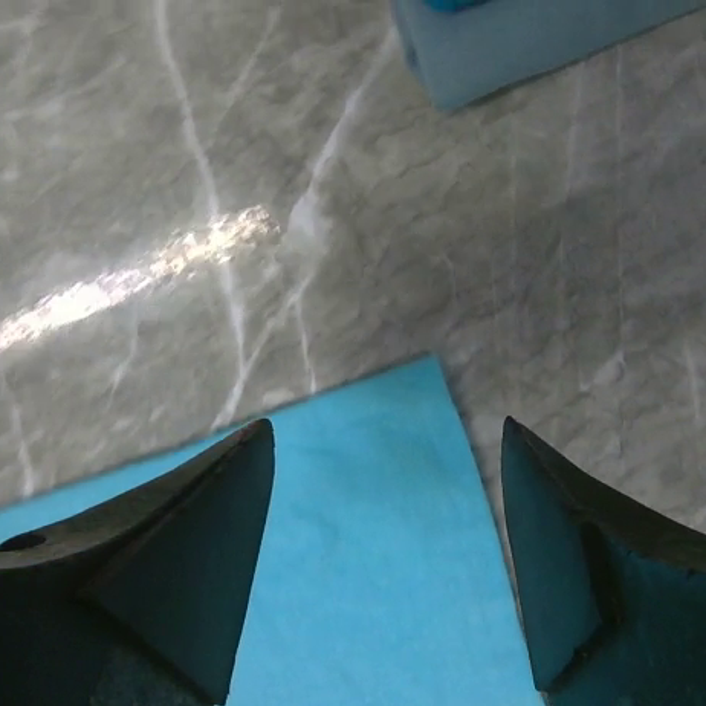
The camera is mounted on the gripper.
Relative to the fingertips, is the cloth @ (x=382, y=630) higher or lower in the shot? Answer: Lower.
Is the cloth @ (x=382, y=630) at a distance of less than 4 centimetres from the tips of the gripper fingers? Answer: No.
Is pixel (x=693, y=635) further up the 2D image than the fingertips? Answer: No.
